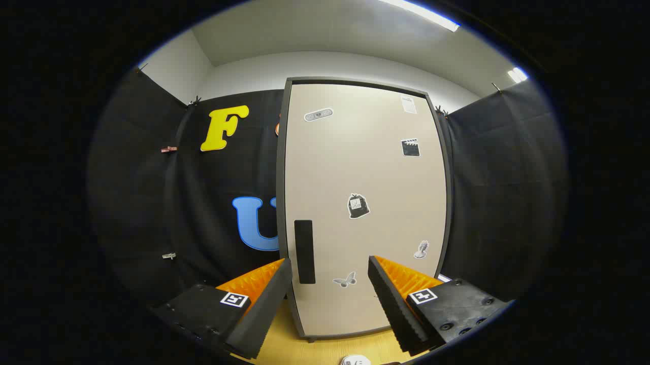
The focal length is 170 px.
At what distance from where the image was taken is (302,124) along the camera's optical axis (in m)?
0.304

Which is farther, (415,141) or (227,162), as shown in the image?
(227,162)

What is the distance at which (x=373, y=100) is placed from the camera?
0.320 m

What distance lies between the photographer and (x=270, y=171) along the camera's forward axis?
76.5 cm

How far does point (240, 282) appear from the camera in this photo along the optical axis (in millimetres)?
91

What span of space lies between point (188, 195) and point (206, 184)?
0.464 ft

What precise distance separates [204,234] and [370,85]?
3.227 ft

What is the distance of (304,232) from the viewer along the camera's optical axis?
0.286 metres

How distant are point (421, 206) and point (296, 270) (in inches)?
11.45

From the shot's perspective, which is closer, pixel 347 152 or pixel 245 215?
pixel 347 152

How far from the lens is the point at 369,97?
12.63 inches

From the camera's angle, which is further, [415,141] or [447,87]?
[447,87]

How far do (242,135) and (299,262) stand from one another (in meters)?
0.778

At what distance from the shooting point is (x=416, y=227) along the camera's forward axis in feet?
0.987

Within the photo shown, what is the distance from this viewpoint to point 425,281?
0.279 feet

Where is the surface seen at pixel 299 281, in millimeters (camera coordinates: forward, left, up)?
(277, 56, -208)

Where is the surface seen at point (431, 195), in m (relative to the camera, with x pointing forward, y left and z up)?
(0.309, -0.220, -0.015)

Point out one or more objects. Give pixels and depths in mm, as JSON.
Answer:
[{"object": "shoe cabinet door", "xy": [393, 216], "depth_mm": 299}]
